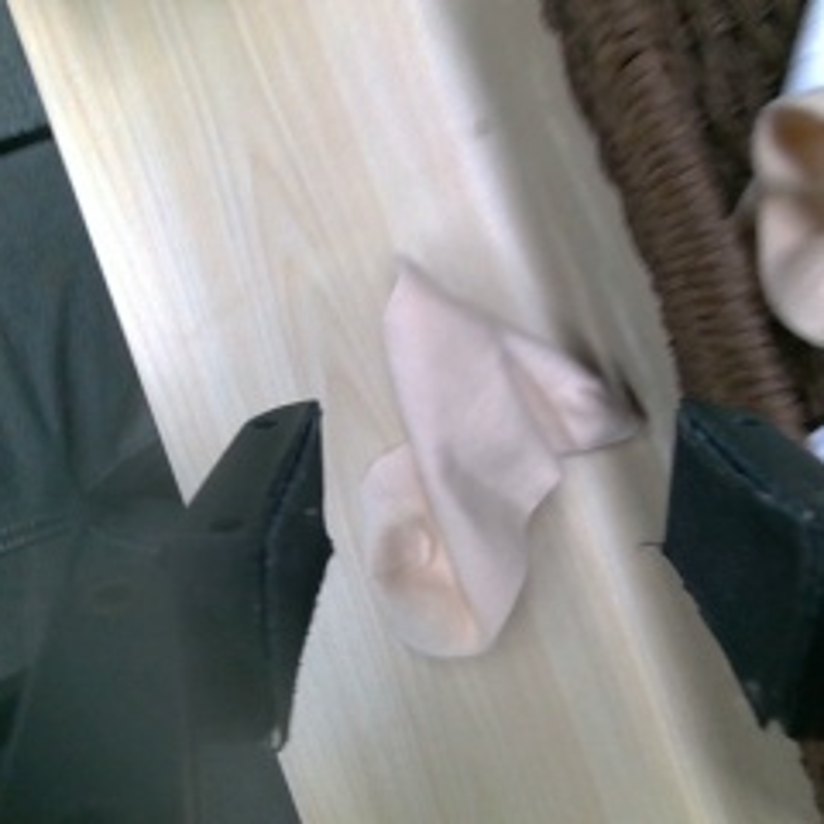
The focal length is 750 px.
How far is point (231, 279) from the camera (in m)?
0.273
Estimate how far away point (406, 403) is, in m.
0.264
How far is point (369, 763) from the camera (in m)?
0.274
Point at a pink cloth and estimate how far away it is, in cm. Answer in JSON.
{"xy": [506, 406], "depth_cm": 26.0}
